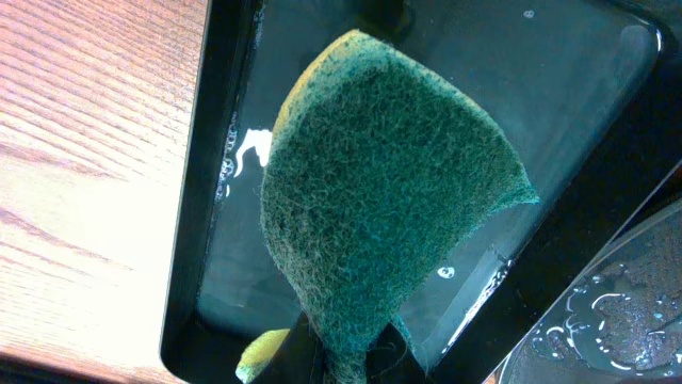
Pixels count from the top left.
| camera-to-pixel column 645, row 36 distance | 0.150 meters |
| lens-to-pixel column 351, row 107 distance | 0.066 meters |
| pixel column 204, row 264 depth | 0.214 meters |
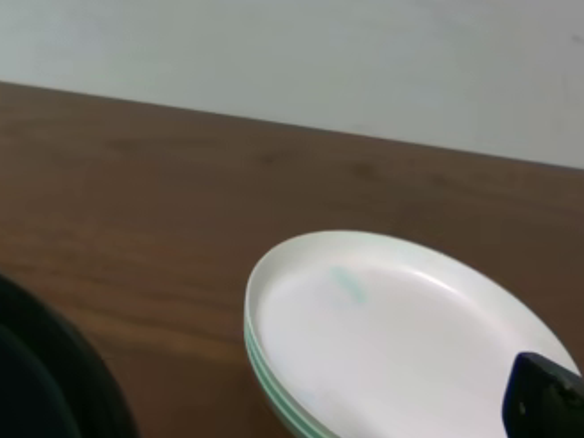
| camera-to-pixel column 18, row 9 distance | 0.536 meters |
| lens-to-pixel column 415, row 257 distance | 0.400 meters |
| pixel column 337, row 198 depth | 0.502 meters |
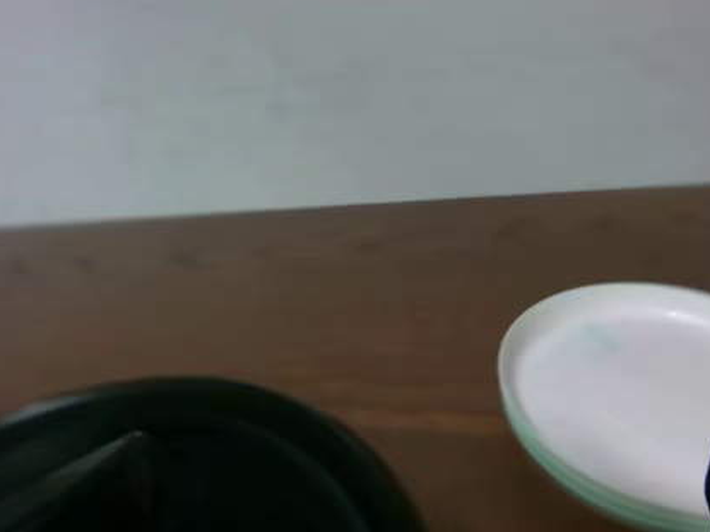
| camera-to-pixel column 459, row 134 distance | 0.565 meters |
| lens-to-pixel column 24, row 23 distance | 0.614 meters |
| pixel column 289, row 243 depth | 0.574 meters |
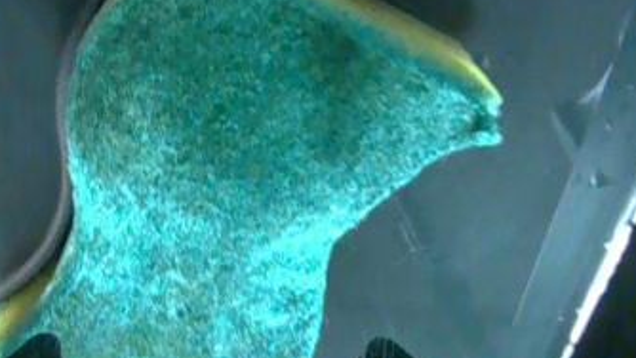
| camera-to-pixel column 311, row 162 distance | 0.115 meters |
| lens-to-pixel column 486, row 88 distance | 0.118 meters |
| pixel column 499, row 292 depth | 0.180 meters |
